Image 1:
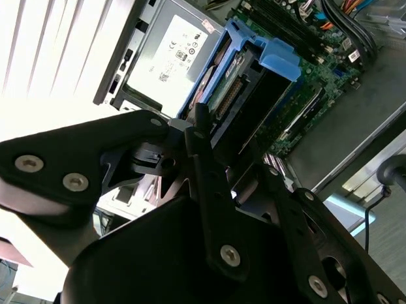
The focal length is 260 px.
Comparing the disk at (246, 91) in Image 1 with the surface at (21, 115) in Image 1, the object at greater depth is the surface at (21, 115) in Image 1.
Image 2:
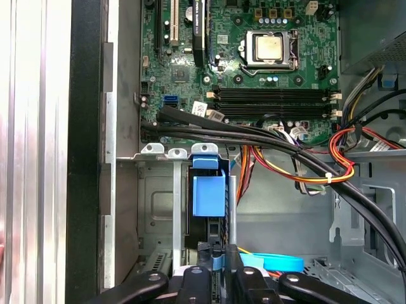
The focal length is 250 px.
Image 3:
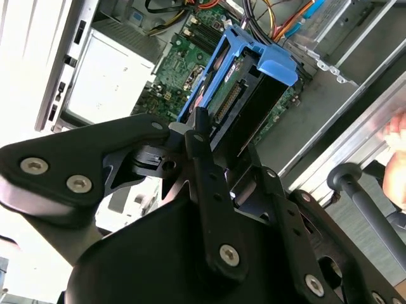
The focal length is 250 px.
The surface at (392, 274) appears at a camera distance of 2336 millimeters.
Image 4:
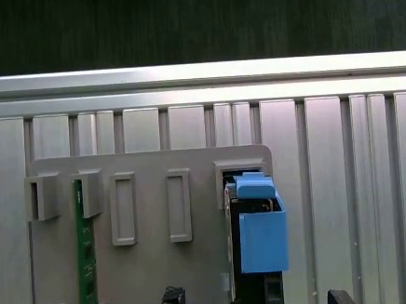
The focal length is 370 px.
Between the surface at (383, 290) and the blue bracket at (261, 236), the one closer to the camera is the blue bracket at (261, 236).
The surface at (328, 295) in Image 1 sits 69 millimeters from the camera.
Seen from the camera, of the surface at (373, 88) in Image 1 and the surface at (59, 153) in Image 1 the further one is the surface at (373, 88) in Image 1.
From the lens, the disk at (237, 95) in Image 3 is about 131 millimeters away.
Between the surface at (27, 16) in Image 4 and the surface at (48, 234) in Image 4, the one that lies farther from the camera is the surface at (27, 16) in Image 4.
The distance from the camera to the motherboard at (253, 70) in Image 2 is 309 millimeters.
